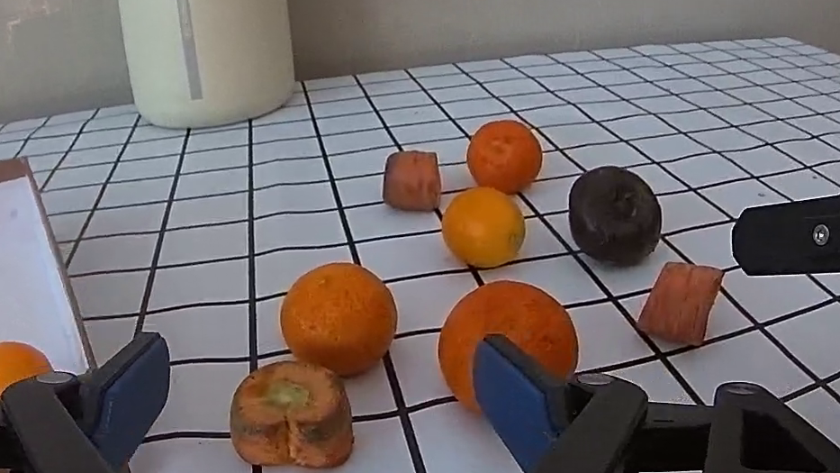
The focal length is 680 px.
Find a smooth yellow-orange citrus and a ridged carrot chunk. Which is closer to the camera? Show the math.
Smooth yellow-orange citrus: at (483, 226), depth: about 26.9 cm
Ridged carrot chunk: at (413, 181), depth: about 32.7 cm
Depths: 26.9 < 32.7
Closer to the camera: smooth yellow-orange citrus
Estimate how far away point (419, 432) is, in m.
0.196
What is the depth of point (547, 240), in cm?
29.7
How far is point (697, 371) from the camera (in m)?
0.198
